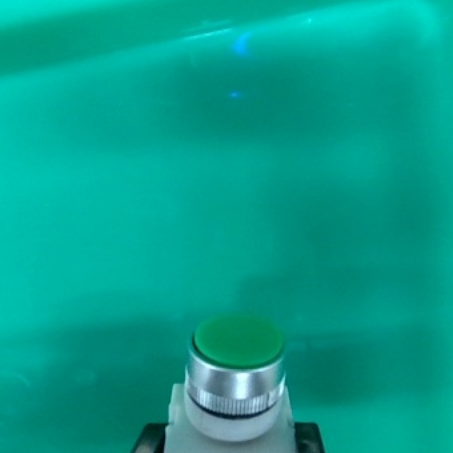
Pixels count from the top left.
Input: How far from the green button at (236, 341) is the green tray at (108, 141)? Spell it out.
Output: Eight centimetres
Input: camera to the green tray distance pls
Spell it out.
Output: Sixteen centimetres
